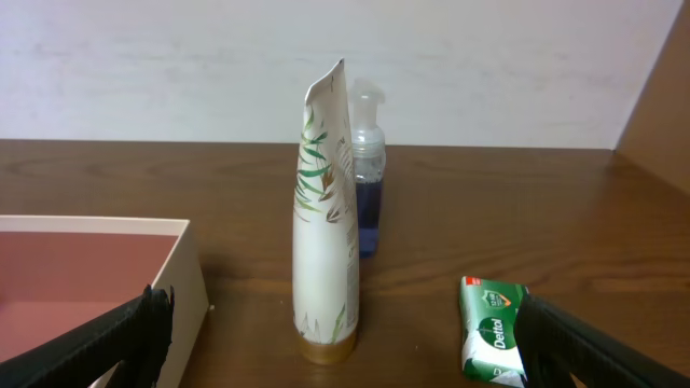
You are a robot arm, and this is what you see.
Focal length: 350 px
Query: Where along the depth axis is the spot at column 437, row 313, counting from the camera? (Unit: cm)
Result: about 30.9 centimeters
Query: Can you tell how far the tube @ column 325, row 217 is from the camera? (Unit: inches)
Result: about 7.9 inches
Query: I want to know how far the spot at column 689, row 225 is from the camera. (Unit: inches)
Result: about 17.4 inches
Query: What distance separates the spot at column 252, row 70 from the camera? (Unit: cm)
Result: about 54.3 centimeters
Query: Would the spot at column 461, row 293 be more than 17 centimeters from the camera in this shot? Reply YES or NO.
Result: YES
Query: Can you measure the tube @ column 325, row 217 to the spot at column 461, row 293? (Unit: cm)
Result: about 17.3 centimeters
